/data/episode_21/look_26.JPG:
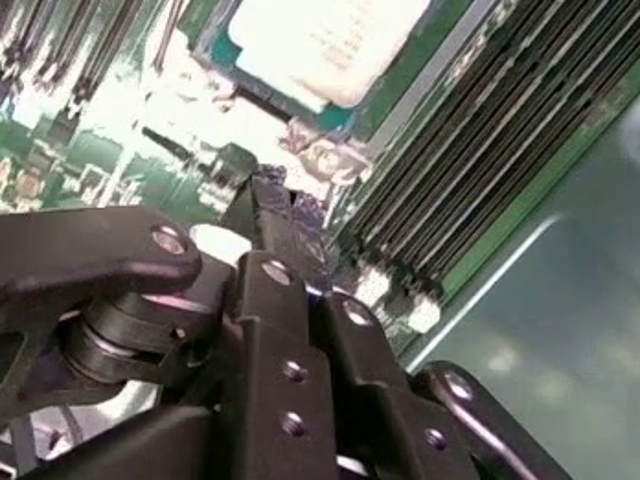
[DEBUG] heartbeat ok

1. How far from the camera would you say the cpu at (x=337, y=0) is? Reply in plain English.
Looks like 19.6 centimetres.
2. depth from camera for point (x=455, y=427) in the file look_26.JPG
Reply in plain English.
Somewhere near 10.2 centimetres.
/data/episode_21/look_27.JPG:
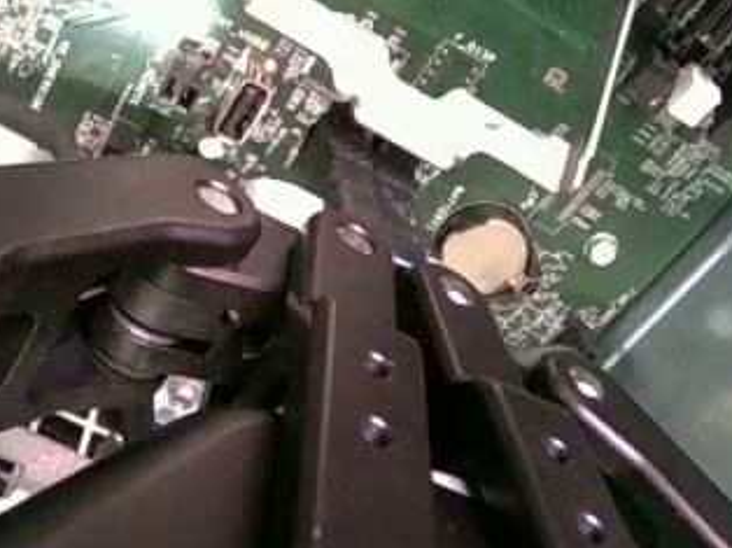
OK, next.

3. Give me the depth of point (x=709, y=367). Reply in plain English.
About 20.0 centimetres.
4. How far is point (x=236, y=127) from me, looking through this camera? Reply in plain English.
18.4 centimetres, roughly.
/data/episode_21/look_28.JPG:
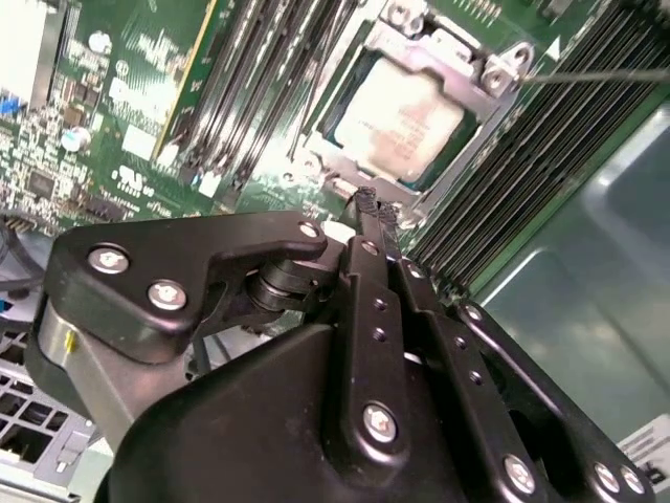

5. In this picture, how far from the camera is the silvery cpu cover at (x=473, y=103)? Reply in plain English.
16.4 centimetres from the camera.
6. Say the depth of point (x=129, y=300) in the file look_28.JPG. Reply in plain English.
It's 6.5 centimetres away.
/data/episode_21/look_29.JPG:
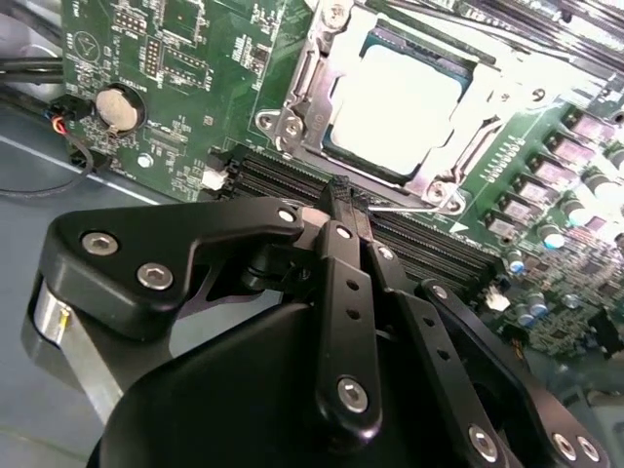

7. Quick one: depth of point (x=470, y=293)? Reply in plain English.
19.8 centimetres or so.
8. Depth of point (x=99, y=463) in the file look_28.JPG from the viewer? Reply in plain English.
Approximately 17.9 centimetres.
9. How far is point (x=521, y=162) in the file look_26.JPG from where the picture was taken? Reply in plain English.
Somewhere near 23.1 centimetres.
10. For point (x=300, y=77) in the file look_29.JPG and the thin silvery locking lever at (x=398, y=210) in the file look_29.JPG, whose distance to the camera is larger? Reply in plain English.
The thin silvery locking lever at (x=398, y=210) in the file look_29.JPG, by depth.
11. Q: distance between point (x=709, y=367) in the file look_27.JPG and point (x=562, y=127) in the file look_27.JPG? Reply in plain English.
I'd say 5.9 centimetres.
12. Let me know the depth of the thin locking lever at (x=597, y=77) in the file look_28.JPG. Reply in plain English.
It's roughly 16.6 centimetres from the lens.
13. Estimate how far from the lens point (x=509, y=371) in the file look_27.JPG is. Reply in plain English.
It's 11.7 centimetres away.
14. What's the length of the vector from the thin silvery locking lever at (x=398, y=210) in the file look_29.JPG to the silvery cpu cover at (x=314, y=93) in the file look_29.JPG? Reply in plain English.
Best guess: 6.8 centimetres.
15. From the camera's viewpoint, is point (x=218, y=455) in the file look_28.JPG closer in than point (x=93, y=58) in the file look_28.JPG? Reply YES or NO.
YES.
